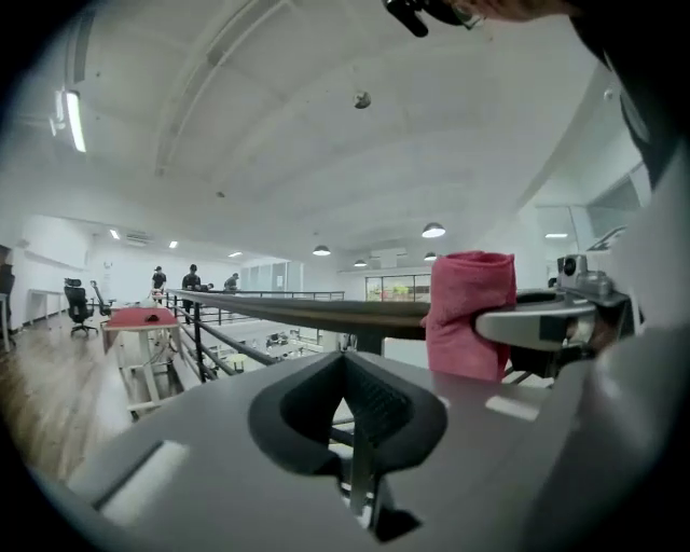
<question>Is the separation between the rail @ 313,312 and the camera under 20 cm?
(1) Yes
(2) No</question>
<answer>2</answer>
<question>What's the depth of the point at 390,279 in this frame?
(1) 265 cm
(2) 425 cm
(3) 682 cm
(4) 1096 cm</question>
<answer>3</answer>
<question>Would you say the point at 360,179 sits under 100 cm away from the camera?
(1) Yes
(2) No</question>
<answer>2</answer>
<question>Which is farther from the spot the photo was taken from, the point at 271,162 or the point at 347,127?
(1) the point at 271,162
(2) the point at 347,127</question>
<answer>1</answer>
